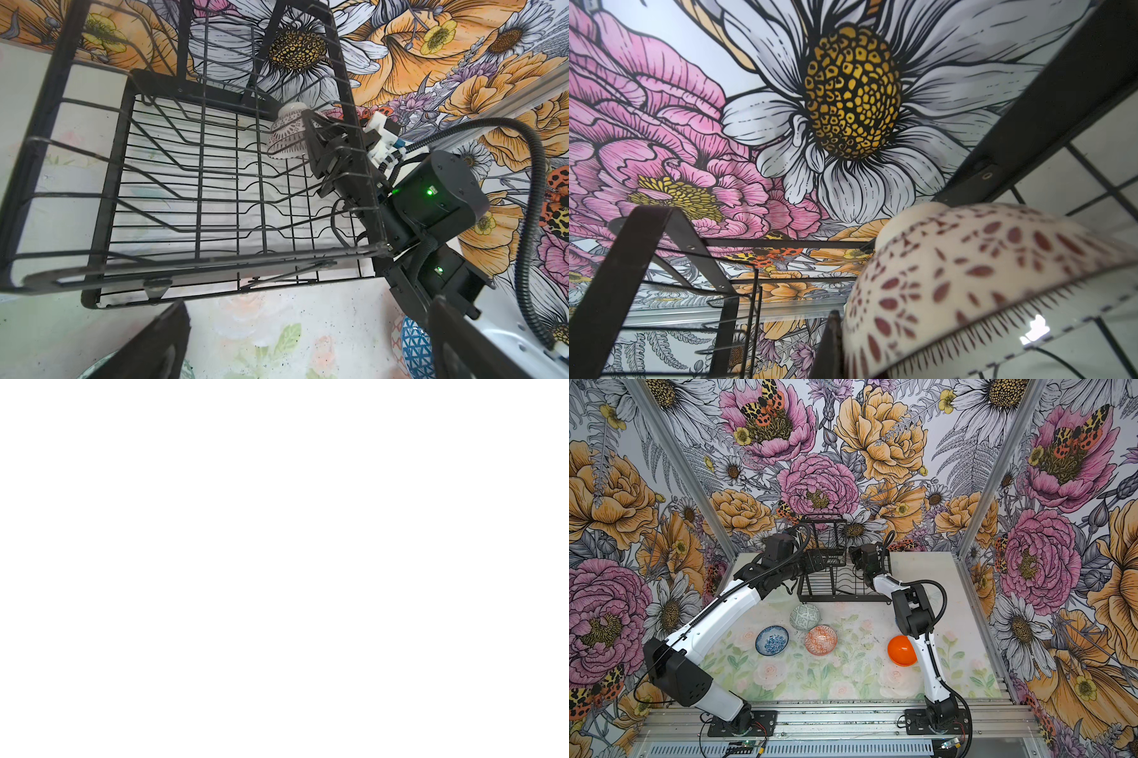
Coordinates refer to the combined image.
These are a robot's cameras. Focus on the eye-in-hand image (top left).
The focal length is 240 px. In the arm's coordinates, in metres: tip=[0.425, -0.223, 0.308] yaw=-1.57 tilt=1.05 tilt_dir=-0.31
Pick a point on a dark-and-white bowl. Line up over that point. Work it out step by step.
Dark-and-white bowl: pixel (289, 133)
Where the gripper would land: (200, 320)
Offset right in the picture ≈ 0.058 m
Offset up in the picture ≈ 0.217 m
Picture right, in the arm's axes = (cos(yaw), sin(yaw)) = (cos(-1.57), sin(-1.57)) = (0.001, -1.000)
Picture up, in the arm's axes = (-sin(yaw), cos(yaw)) = (1.000, 0.001)
Move = offset right * picture right + offset up * picture up = 0.058 * (0.001, -1.000) + 0.217 * (1.000, 0.001) = (0.217, -0.058) m
Goal = tip + move = (0.425, -0.223) + (0.217, -0.058) = (0.642, -0.281) m
Distance to move = sqrt(0.217^2 + (-0.058)^2) = 0.225 m
Already lined up (within 0.02 m)? 0.225 >= 0.02, so no
